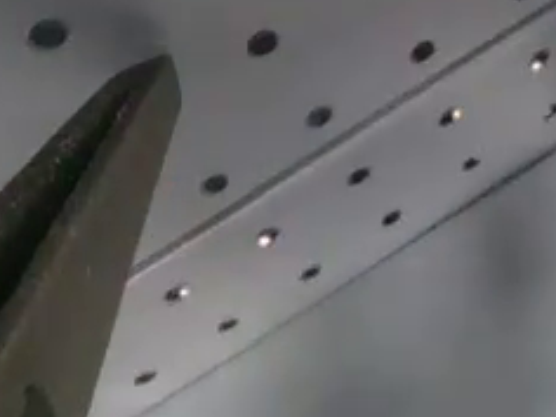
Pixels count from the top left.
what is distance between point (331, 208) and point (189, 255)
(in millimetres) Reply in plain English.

roughly 33 mm

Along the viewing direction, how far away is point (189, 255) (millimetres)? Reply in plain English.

Depth: 176 mm.

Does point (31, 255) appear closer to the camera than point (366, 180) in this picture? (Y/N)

Y

